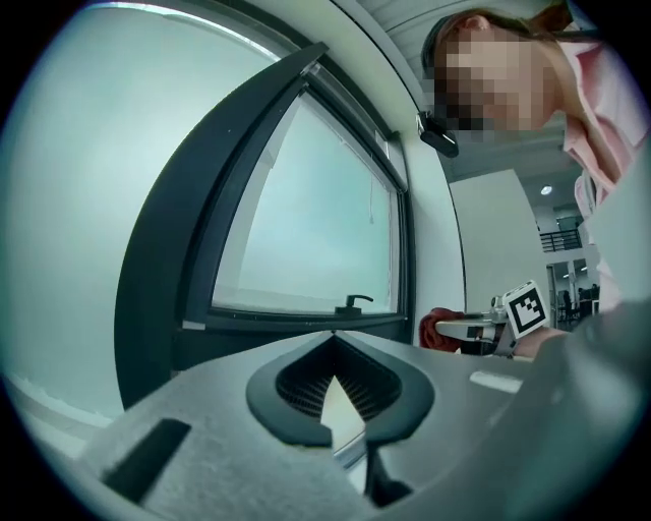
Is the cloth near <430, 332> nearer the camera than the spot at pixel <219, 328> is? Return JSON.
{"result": false}
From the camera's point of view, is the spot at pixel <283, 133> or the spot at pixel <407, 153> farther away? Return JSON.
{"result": "spot at pixel <407, 153>"}
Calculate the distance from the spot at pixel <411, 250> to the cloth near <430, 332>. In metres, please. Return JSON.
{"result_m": 0.578}
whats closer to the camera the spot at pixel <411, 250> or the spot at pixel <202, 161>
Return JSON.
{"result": "spot at pixel <202, 161>"}
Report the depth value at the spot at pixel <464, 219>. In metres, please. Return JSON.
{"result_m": 0.614}
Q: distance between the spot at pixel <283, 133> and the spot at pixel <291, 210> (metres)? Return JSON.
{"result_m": 0.244}
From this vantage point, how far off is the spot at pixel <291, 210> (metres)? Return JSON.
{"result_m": 0.387}
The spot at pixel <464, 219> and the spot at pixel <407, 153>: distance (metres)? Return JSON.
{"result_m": 0.690}
